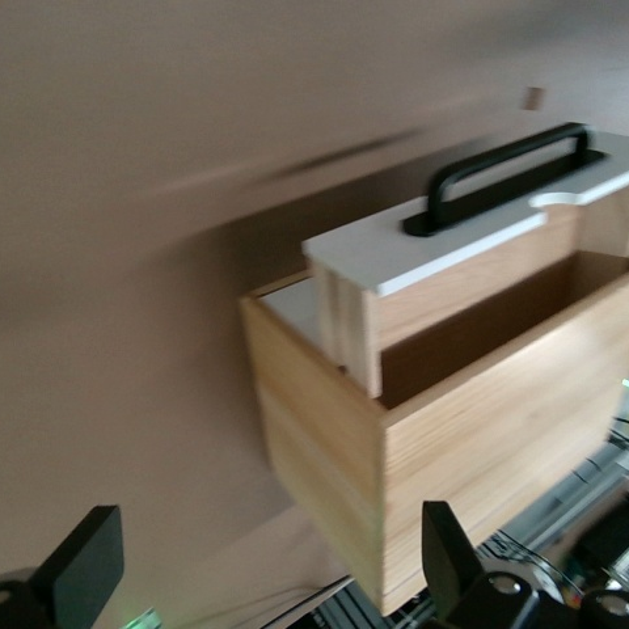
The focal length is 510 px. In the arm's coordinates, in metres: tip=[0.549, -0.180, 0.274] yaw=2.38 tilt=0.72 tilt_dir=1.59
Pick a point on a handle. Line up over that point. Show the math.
Handle: at (443, 215)
Spot straight below the gripper: (85, 230)
Gap right in the picture ≈ 0.194 m
Gap up in the picture ≈ 0.017 m
Picture right, in the arm's axes = (cos(yaw), sin(yaw)) = (cos(2.38), sin(2.38)) = (-0.724, 0.690)
Picture up, in the arm's axes = (-sin(yaw), cos(yaw)) = (-0.690, -0.724)
Move = gap right × picture right + gap up × picture up = 0.194 × (-0.724, 0.690) + 0.017 × (-0.690, -0.724) = (-0.152, 0.122) m
Target = tip + move = (0.549, -0.180) + (-0.152, 0.122) = (0.397, -0.058) m
Distance to move = √((-0.152)² + 0.122²) = 0.195 m
Lined up before moving (within 0.02 m)? 0.195 ≥ 0.02, so no
